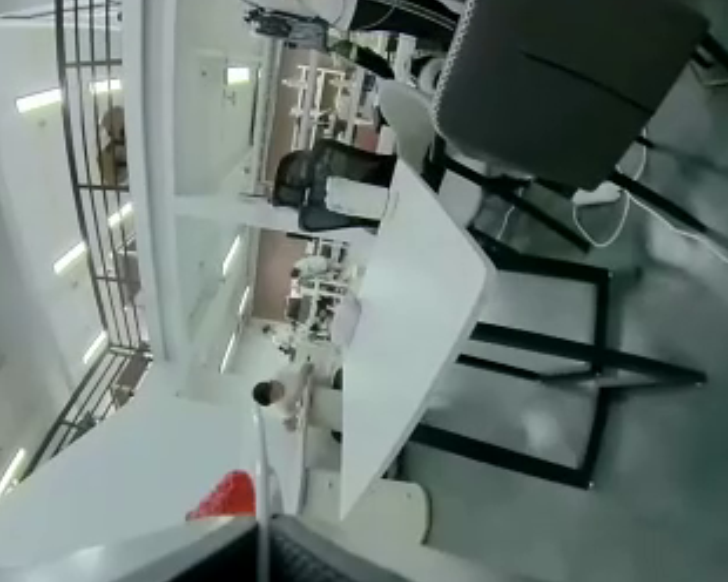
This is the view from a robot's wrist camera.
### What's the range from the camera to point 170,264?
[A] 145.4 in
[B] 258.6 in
A

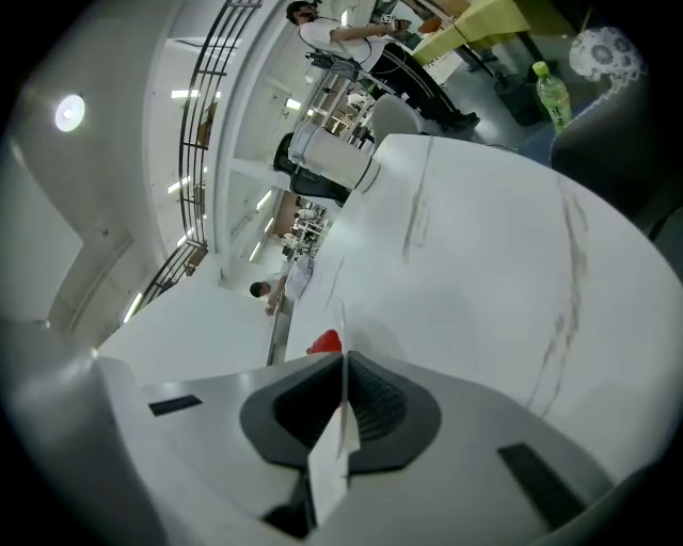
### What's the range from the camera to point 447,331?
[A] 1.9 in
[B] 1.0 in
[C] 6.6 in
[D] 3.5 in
D

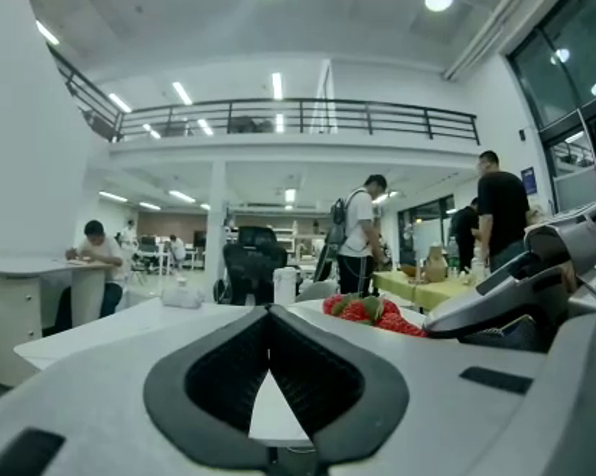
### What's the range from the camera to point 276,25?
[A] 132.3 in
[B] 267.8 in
A

